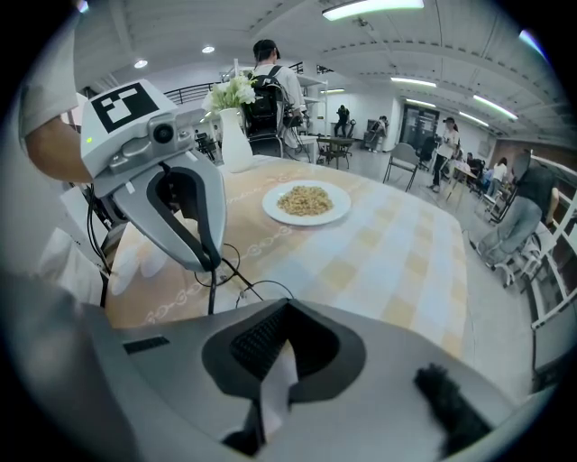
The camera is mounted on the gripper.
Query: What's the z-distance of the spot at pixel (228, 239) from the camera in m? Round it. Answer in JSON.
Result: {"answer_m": 0.18}
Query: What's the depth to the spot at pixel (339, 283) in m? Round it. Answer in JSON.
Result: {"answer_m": 0.13}
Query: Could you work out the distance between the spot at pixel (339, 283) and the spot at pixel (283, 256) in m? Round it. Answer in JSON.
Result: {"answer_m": 0.07}
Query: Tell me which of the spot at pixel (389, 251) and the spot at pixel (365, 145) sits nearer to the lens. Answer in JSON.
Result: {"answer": "spot at pixel (389, 251)"}
